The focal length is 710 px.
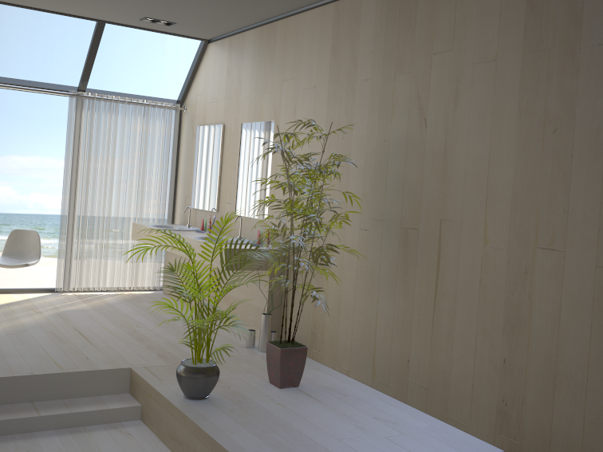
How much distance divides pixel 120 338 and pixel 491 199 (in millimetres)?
3207

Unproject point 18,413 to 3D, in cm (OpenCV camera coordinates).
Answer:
(-168, 111, 430)

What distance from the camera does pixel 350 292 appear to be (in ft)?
16.4

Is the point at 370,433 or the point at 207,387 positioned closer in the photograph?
the point at 370,433

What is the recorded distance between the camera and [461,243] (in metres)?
4.06

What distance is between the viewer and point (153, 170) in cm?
778

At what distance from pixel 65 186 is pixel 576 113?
5.42 m

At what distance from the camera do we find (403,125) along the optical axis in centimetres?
454

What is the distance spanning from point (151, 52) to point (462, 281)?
48.7 feet

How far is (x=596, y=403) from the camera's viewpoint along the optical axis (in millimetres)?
3275

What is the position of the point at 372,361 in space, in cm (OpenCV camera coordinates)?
(47, 90, 476)

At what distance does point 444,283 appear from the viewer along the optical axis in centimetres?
417

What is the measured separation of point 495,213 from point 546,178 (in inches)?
15.2

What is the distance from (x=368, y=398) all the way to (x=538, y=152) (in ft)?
6.23

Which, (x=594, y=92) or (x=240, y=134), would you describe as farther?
(x=240, y=134)

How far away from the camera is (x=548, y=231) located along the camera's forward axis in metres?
3.53

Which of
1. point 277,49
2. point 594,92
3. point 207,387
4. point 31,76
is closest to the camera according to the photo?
point 594,92

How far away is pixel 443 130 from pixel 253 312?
2525 mm

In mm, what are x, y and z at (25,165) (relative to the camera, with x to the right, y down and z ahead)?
(-6484, -1433, 16697)

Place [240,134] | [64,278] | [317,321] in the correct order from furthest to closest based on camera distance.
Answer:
[64,278] → [240,134] → [317,321]

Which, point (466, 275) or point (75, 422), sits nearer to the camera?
point (466, 275)

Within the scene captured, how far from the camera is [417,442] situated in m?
3.77

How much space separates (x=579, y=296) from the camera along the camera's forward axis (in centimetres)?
336
